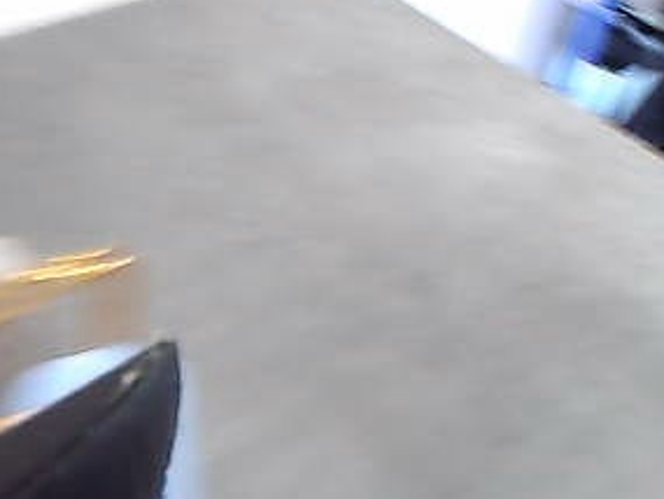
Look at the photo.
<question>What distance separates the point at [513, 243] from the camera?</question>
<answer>792 mm</answer>
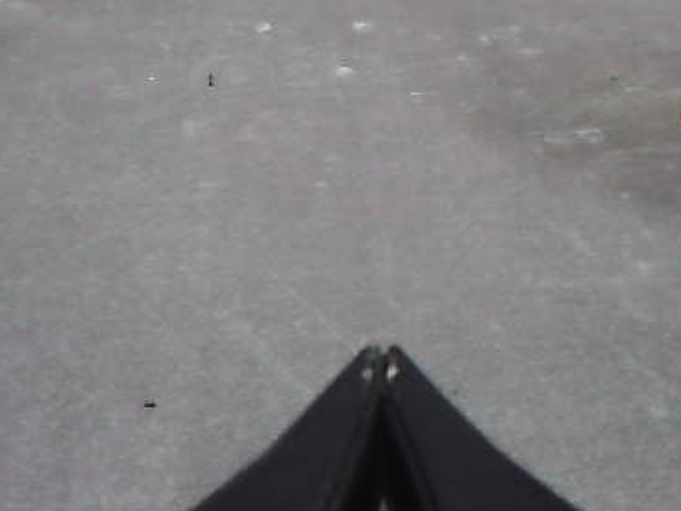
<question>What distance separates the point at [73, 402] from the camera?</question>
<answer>283 mm</answer>
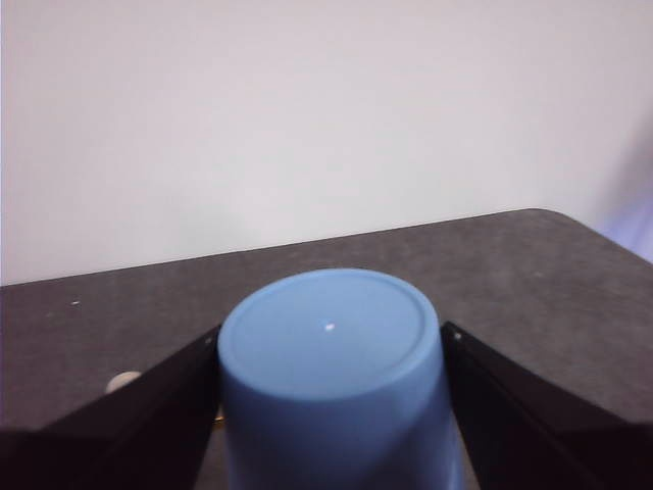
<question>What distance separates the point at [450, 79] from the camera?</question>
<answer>631 mm</answer>
